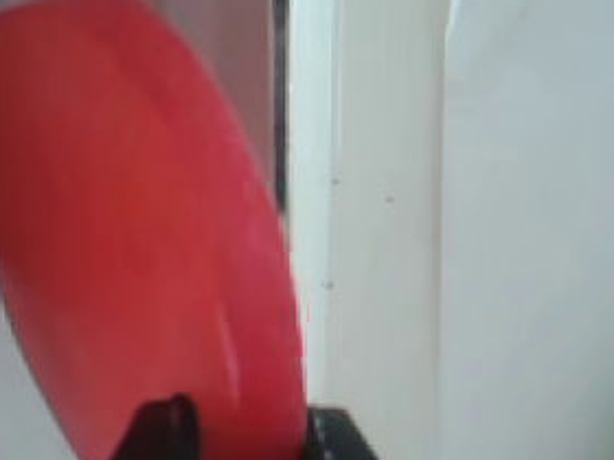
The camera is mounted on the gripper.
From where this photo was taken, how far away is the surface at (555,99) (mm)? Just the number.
169
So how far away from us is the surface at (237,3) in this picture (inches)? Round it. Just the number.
6
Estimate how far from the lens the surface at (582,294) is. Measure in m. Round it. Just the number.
0.19
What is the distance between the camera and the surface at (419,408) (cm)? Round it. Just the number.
20
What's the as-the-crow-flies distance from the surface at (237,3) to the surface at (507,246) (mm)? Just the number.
63
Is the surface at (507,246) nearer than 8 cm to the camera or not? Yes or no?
No.
